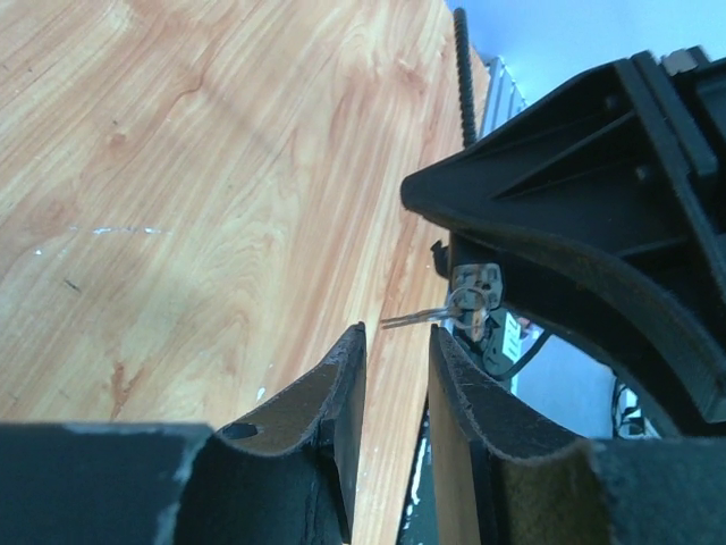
Determine whether the spot at column 664, row 394 is located at a distance greater than 6 centimetres from the camera. Return a boolean.
true

Next, the distance between the spot at column 292, row 317 and the spot at column 479, row 451. Answer in centimetres. No need to be exact.
about 24 centimetres

Estimate depth: the spot at column 379, row 100. Answer in centimetres. No need to be exact.
about 40 centimetres

What's the depth to the spot at column 292, row 317, in centimetres? No need to be exact.
about 29 centimetres

What depth does the camera see the spot at column 720, row 427 at, in centimetres? No need to be exact.
about 13 centimetres

From the camera's point of view, is the spot at column 479, row 451 more than 2.8 centimetres away? Return a boolean.
true

